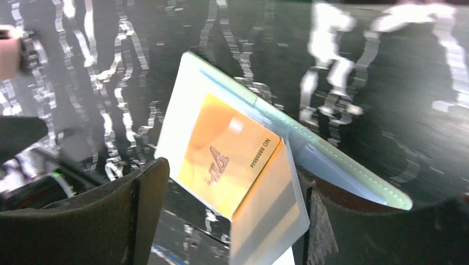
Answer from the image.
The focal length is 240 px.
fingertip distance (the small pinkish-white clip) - 30.3 cm
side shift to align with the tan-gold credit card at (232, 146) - 0.6 cm to the right
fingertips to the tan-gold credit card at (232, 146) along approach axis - 1.3 cm
